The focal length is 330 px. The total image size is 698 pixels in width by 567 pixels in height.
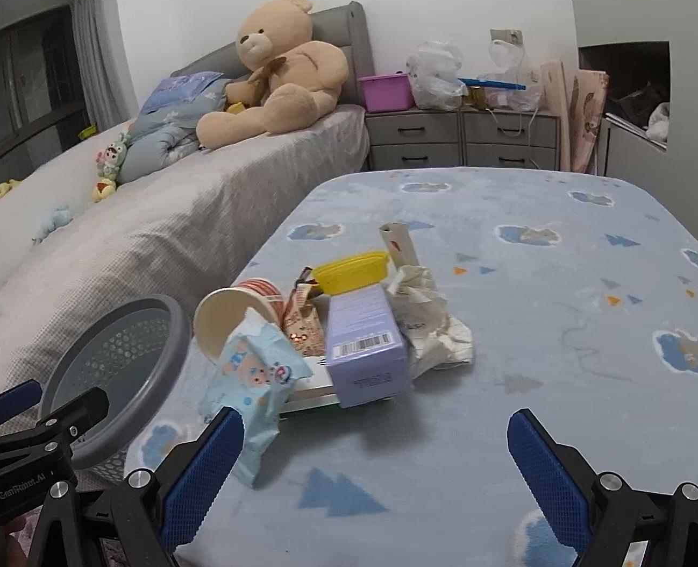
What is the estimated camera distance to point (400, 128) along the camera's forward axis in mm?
1466

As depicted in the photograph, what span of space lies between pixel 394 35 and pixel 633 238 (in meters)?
1.774

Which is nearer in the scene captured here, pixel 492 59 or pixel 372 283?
pixel 372 283

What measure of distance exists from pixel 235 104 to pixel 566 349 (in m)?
1.886

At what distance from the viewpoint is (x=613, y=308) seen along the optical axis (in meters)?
0.246

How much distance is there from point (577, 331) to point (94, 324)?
611mm

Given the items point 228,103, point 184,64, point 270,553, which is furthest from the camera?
point 184,64

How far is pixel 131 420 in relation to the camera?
0.237 meters

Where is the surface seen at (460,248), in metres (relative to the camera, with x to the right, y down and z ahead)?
(0.131, -0.044, 0.375)

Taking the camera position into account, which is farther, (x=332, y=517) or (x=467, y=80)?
(x=467, y=80)

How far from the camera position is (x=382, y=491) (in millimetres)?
174

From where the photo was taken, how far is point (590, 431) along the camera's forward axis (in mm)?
165

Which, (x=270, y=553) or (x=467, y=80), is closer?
(x=270, y=553)

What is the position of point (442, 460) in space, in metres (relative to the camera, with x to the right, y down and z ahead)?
(0.058, 0.112, 0.182)

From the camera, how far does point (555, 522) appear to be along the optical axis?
58 millimetres

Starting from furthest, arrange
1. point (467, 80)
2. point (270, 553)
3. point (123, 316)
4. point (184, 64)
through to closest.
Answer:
point (184, 64)
point (467, 80)
point (123, 316)
point (270, 553)

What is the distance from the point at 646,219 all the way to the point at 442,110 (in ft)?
3.995

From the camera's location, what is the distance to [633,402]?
167 millimetres

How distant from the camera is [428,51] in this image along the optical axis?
3.787 ft

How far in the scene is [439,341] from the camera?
0.211 meters

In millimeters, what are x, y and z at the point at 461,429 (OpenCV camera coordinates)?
(75, 97, 197)

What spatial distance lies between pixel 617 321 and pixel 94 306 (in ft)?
2.336

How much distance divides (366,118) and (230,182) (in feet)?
3.244
